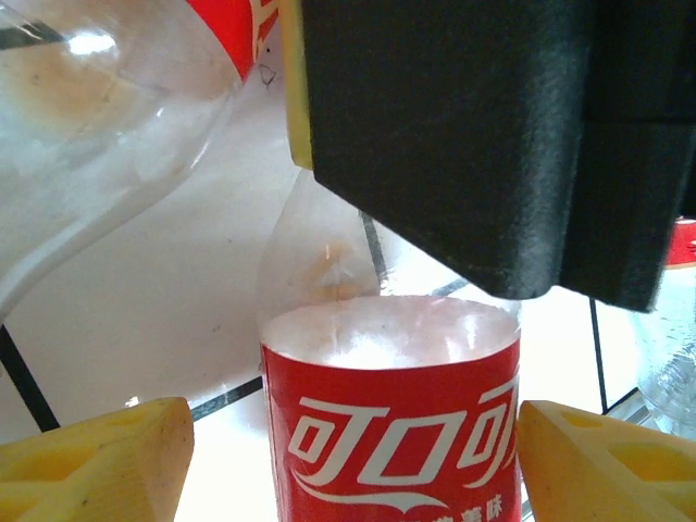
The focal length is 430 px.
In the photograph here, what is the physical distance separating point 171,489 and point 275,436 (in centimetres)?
2.2

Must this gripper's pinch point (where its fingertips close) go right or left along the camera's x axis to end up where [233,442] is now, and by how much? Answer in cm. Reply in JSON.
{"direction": "left", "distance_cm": 3.5}

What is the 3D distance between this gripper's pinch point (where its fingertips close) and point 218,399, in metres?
0.048

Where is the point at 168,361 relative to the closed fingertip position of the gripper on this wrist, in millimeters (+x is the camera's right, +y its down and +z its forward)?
(-49, -8, 22)

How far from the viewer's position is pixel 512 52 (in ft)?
0.134

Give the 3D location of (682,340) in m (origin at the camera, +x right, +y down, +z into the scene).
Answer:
(0.175, 0.040, 0.221)

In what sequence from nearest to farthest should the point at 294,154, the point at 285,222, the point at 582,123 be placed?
the point at 582,123 < the point at 294,154 < the point at 285,222

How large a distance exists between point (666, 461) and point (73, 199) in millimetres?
129

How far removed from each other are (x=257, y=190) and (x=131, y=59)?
4.3cm

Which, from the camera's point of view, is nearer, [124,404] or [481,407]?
[481,407]

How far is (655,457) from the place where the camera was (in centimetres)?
7.0

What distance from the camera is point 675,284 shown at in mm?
213

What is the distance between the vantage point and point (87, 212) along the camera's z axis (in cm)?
10.2

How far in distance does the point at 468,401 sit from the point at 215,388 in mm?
75

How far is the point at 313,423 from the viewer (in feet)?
0.268

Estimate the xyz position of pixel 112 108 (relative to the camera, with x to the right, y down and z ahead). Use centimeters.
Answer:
(-5.6, -3.7, 10.2)

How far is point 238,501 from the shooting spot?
0.131 m

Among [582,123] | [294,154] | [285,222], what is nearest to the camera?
[582,123]

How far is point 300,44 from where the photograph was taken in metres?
0.058

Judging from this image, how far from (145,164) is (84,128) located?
0.049ft

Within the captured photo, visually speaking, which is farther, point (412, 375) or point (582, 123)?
point (412, 375)

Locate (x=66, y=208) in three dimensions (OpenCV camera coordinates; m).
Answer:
(-0.066, -0.013, 0.100)

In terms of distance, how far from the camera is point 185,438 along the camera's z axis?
9.1 cm

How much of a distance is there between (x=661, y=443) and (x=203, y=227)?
108mm

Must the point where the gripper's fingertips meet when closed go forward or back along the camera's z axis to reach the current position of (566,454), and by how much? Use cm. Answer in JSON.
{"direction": "back", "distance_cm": 2.1}

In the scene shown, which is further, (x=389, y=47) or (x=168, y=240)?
(x=168, y=240)

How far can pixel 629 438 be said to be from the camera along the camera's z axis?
0.071m
